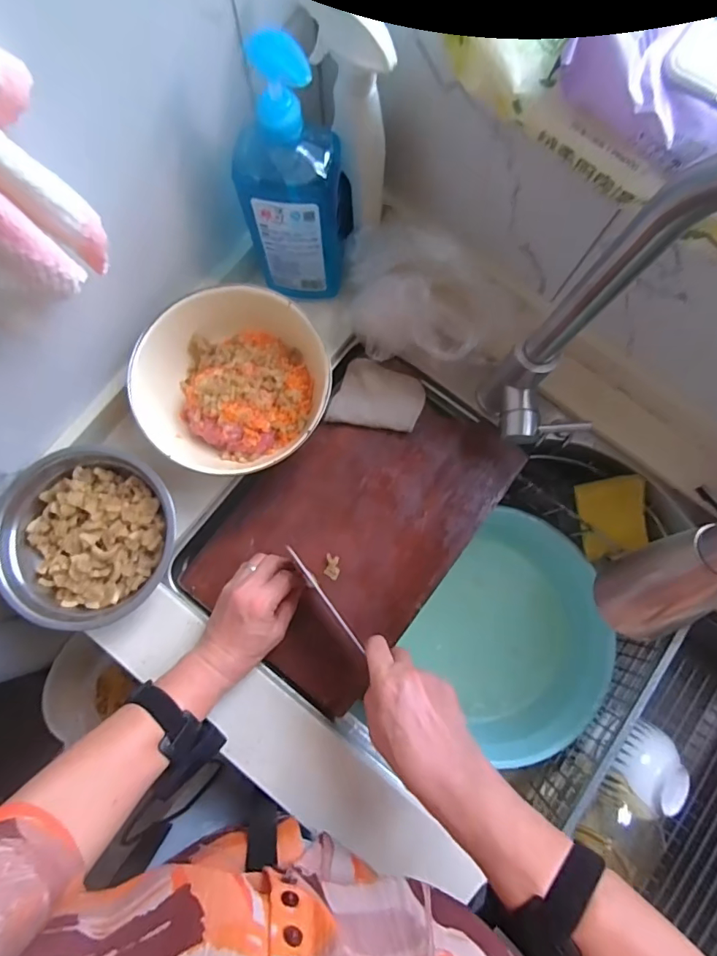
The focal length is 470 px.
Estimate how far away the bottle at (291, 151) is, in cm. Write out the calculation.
Edge pixels: (260, 30), (314, 300)
True size ≈ 26.4 cm
Size in pixels = √((314 - 260)² + (300 - 30)²) = 275 px
Depth = focal length · true size / size in pixels = 470 · 26.4 / 275 = 45.1 cm
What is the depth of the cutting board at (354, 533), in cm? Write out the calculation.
Edge pixels: (486, 421), (293, 687)
True size ≈ 38.4 cm
Size in pixels = √((486 - 293)² + (687 - 421)²) = 329 px
Depth = focal length · true size / size in pixels = 470 · 38.4 / 329 = 54.9 cm
